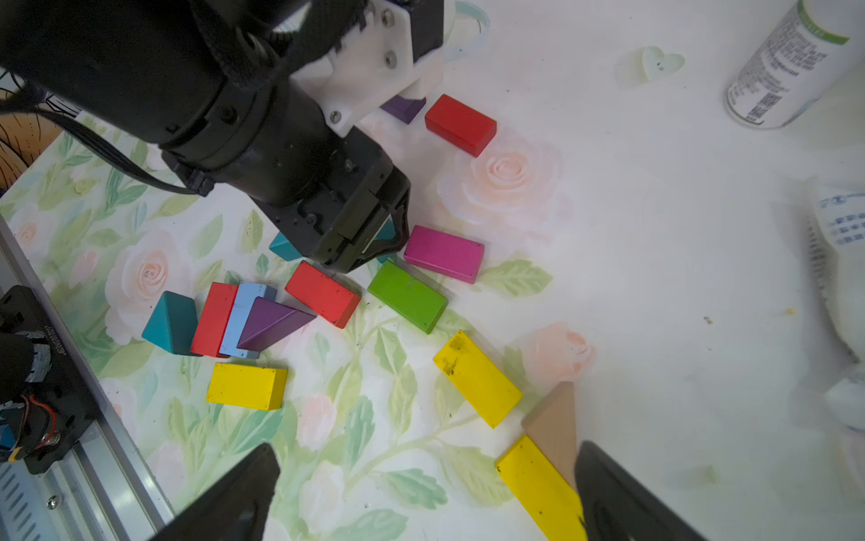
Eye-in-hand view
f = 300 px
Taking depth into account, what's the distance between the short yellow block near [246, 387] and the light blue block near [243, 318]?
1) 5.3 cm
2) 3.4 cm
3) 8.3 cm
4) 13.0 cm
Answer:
1
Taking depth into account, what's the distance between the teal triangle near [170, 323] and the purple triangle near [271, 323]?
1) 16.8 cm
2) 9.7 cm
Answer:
2
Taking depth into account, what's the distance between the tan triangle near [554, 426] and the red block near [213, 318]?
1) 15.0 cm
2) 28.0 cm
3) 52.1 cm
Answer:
2
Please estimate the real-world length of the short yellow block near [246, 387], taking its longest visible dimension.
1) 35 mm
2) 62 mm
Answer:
2
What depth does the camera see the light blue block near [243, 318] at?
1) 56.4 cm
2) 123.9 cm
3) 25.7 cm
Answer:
3
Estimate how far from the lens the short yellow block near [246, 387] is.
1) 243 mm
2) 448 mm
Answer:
1
